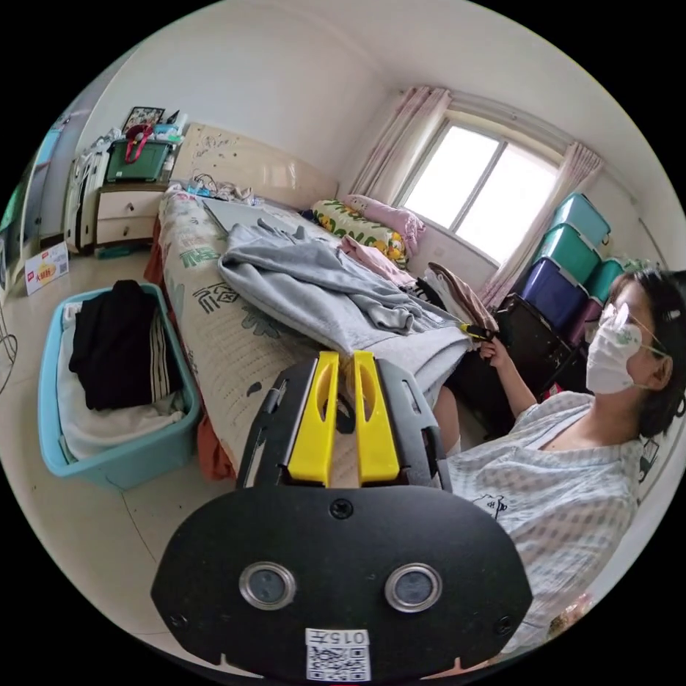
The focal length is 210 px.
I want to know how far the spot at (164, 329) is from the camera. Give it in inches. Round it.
Its depth is about 21 inches.
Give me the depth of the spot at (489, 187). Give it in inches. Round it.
Around 70 inches.
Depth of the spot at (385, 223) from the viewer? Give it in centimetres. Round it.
Depth: 205 centimetres.
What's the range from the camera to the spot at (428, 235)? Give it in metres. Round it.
2.31 metres, roughly.
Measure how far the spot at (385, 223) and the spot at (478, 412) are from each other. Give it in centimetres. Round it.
Roughly 219 centimetres.
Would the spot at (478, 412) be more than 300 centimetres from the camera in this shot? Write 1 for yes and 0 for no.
0
